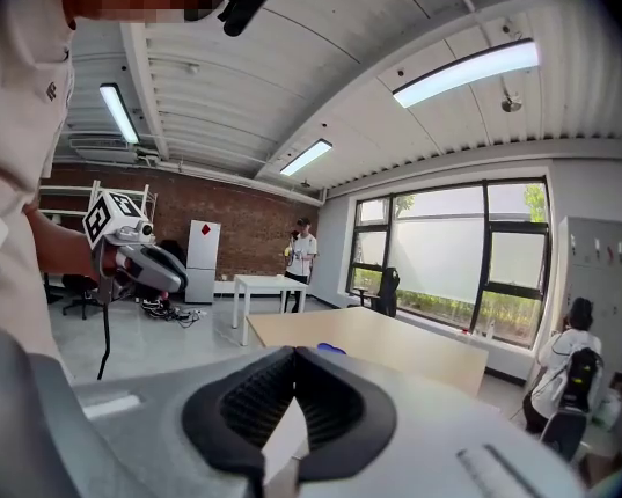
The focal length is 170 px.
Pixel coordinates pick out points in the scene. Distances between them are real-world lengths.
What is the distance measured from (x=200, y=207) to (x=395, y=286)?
156.49 inches

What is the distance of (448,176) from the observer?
2345mm

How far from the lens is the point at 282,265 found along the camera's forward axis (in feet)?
14.79

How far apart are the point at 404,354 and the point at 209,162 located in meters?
4.56

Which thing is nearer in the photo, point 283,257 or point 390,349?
point 390,349

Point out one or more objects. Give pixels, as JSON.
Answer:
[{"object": "wipe", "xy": [283, 440]}]

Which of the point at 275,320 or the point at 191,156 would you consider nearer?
the point at 275,320

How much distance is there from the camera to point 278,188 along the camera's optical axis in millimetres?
3952

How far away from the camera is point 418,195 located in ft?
10.29

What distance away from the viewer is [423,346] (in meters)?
0.78

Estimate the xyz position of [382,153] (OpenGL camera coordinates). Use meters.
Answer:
(1.229, 1.625, -2.715)

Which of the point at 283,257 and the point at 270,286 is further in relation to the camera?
the point at 283,257

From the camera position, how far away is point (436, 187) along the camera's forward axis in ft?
9.22

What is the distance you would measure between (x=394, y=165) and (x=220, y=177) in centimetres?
347.1

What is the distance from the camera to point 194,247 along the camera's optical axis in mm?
2760

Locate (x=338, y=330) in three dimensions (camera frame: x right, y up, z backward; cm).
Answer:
(16.5, -46.6, -93.9)

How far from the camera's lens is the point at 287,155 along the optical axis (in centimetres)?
312.8

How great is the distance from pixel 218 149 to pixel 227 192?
1.12m
